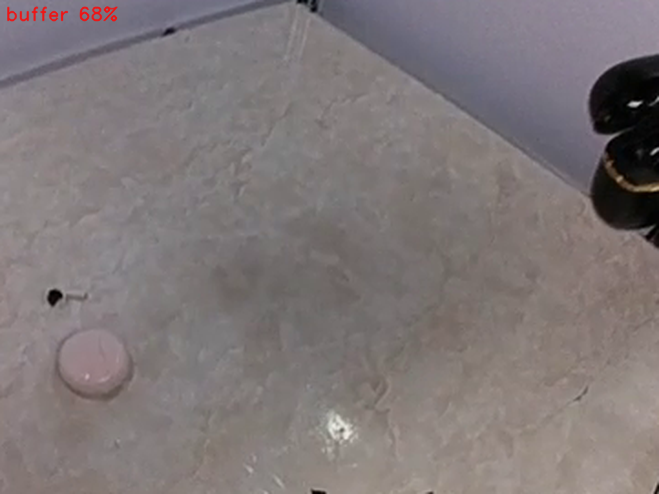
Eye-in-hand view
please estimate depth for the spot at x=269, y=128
0.650 meters
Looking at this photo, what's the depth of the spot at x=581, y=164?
0.757 meters
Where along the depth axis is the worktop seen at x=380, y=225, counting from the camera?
0.585 meters
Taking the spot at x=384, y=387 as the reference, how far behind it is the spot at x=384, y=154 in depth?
0.195 meters
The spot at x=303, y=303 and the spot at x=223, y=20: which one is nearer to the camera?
the spot at x=303, y=303
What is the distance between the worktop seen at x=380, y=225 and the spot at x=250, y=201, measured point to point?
0.119 meters
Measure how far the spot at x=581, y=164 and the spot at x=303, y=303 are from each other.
0.442 meters
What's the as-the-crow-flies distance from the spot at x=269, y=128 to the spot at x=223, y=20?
0.233 meters
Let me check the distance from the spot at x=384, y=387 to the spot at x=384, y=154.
0.280 meters
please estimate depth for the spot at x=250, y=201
0.573 meters
